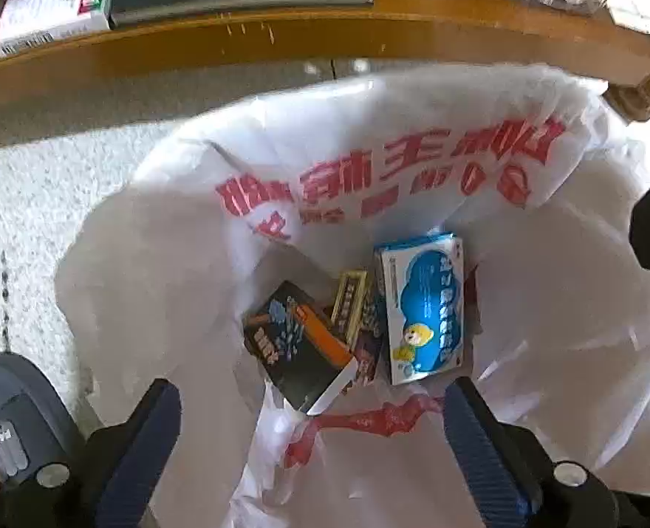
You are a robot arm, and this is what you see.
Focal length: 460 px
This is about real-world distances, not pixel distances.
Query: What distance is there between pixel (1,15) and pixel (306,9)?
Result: 18.8 cm.
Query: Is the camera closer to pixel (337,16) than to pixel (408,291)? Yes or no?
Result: Yes.
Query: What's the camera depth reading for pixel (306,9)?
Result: 22.2 cm.
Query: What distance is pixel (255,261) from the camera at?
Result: 24.7 cm.
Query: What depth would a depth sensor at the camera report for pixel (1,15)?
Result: 19.1 cm.
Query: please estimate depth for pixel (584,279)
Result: 20.2 cm.
